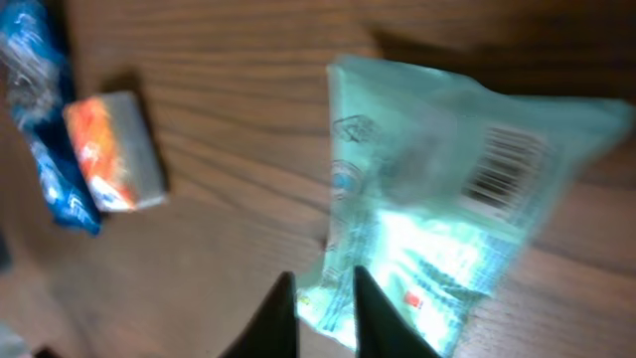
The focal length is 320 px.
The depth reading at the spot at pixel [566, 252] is 11 centimetres.
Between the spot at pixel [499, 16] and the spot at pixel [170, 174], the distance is 20 centimetres.
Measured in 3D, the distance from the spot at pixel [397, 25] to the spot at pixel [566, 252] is 10 centimetres.
